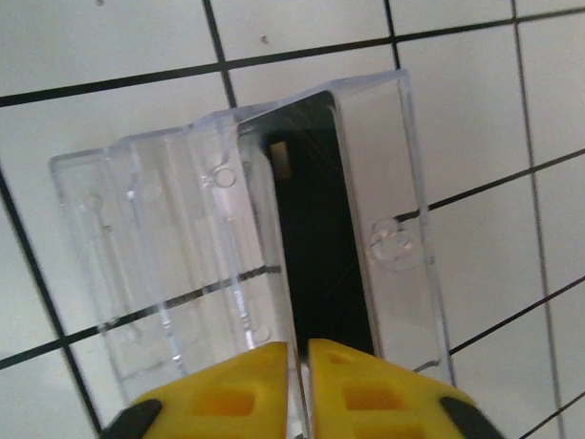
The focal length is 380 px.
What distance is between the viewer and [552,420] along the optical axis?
300mm

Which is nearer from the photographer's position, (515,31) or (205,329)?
(205,329)

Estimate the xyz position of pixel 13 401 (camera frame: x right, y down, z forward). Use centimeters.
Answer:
(-11.6, 7.5, 15.4)

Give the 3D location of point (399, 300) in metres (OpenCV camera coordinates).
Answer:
(0.064, 0.049, 0.228)

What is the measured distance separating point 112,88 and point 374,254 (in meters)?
0.16

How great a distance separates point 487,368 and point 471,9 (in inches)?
9.37

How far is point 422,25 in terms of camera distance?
0.22m

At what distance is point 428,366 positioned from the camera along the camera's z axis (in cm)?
24.3

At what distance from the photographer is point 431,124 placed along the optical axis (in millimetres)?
226

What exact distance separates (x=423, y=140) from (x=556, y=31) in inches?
5.46

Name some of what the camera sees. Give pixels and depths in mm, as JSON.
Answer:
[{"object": "black credit card", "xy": [318, 255], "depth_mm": 101}]

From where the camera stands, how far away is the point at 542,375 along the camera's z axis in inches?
11.43

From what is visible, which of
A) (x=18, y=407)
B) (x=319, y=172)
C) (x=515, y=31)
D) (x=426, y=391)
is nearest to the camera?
(x=426, y=391)

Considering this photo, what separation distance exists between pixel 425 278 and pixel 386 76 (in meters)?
0.12

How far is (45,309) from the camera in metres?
0.15

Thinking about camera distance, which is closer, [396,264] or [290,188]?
[290,188]

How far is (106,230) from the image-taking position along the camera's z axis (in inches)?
6.36

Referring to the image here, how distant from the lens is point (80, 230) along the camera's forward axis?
15.8 centimetres
